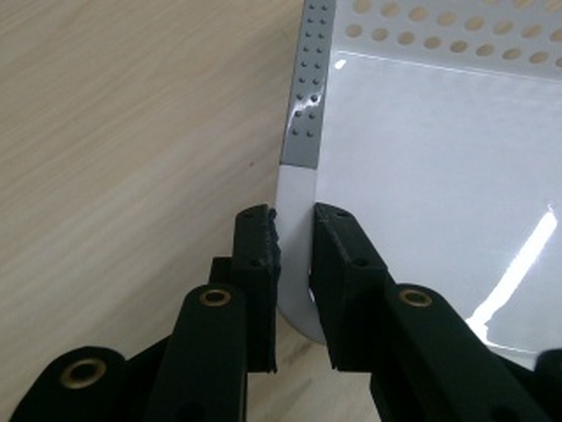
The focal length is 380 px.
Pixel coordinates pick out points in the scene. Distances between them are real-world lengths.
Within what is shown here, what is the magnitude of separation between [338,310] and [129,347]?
11.3cm

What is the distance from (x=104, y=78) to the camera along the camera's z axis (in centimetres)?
20.3

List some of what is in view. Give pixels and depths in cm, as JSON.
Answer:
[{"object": "grey handle strip", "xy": [308, 90], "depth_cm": 12.7}]

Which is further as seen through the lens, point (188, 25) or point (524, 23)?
point (188, 25)

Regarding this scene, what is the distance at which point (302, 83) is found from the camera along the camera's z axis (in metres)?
0.129

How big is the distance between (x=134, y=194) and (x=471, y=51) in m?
0.189

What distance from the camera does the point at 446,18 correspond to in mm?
191

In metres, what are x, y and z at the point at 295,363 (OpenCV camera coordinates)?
(0.006, 0.063, 0.159)

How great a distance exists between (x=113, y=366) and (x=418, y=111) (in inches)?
7.66

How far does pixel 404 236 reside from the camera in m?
0.181

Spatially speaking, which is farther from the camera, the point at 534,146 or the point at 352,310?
the point at 534,146

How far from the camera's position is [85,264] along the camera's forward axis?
0.166 m

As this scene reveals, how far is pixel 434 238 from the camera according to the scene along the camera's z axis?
18.2 cm

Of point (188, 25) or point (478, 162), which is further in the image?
point (188, 25)

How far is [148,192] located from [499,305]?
168 millimetres

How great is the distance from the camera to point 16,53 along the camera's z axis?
20.4 centimetres

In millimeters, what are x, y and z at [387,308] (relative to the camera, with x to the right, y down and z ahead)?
(20, 18, 72)

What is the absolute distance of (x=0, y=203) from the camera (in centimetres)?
17.3
